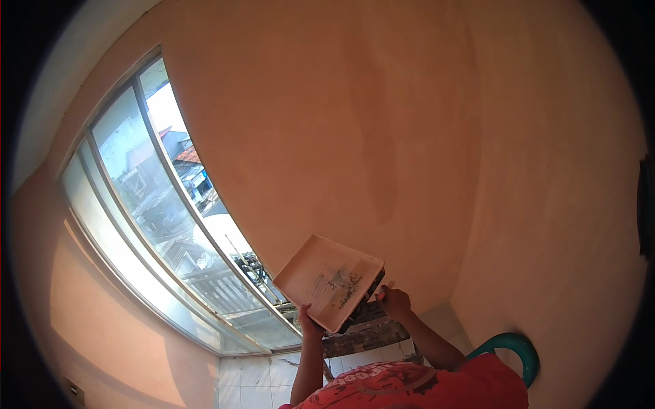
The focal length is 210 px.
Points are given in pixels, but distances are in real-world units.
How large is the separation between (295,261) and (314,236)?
129mm

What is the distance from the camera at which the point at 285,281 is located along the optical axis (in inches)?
29.89

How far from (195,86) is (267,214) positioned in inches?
24.96

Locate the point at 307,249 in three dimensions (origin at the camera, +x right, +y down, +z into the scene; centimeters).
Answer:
(-10.0, 16.4, 81.5)

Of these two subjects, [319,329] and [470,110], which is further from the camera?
[470,110]

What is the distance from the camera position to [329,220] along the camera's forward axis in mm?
1009

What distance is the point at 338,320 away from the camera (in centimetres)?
61.8

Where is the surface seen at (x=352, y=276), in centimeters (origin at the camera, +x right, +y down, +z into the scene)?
(6.9, 24.2, 70.8)

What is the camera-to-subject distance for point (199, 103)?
58.2 centimetres

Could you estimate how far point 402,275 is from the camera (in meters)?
1.428

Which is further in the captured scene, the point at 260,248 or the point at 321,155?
the point at 260,248

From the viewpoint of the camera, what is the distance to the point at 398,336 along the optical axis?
0.550 m

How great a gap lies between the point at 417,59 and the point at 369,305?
0.981 meters

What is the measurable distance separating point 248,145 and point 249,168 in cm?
9.8

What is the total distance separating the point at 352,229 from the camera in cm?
107.8

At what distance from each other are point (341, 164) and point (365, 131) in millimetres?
167

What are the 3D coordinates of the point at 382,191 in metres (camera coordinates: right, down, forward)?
(0.228, -0.076, 0.954)

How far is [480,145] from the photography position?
0.859 metres

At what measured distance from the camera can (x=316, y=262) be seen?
776mm

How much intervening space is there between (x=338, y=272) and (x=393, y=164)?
52.0 centimetres
